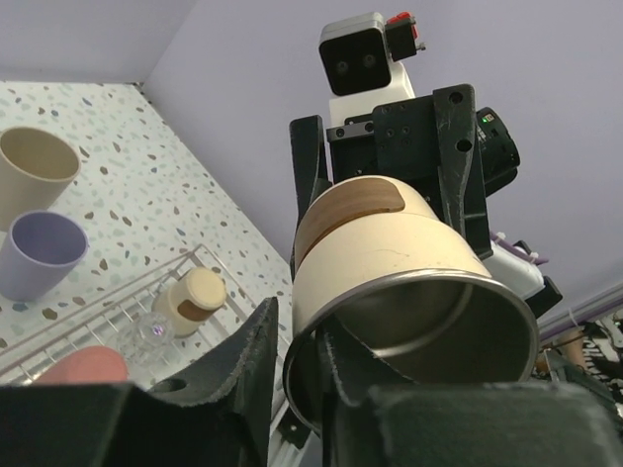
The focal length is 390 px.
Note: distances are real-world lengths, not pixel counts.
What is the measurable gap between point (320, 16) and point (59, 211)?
60.9cm

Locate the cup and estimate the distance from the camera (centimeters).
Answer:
(377, 253), 11.2 centimeters

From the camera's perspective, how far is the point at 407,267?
10.2 cm

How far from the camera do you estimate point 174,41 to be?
3.008ft

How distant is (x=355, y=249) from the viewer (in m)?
0.117

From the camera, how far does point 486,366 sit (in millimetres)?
134

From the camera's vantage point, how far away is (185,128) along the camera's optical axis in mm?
975

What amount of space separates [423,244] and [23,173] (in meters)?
0.496

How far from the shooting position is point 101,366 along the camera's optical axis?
0.353 m

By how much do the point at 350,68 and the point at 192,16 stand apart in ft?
2.616

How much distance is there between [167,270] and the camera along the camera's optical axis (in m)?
0.669

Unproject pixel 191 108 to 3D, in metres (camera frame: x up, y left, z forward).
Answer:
(0.308, 0.296, 0.954)

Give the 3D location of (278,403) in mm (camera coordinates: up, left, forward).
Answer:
(-291, 57, 658)

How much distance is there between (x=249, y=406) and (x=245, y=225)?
0.852 metres

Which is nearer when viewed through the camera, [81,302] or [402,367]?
[402,367]

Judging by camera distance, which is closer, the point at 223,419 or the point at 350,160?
the point at 223,419

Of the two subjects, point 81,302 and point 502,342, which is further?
point 81,302

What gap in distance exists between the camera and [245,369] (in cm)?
7.9
